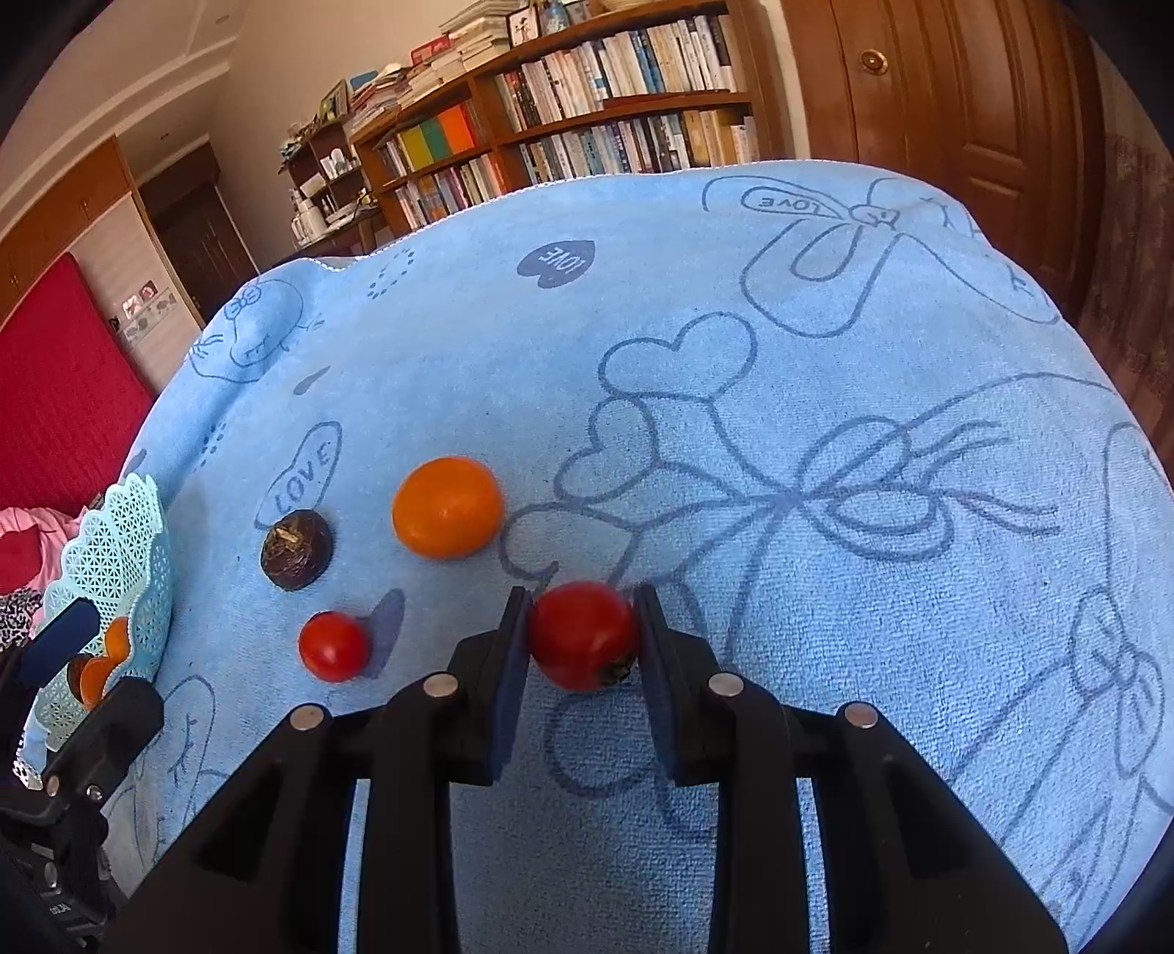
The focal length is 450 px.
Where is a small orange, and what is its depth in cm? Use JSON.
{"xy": [450, 508], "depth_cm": 14.9}
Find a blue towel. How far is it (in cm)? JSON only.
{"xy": [772, 392], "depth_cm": 17.3}
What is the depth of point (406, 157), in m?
1.394
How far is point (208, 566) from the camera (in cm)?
20.8
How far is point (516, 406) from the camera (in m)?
0.210
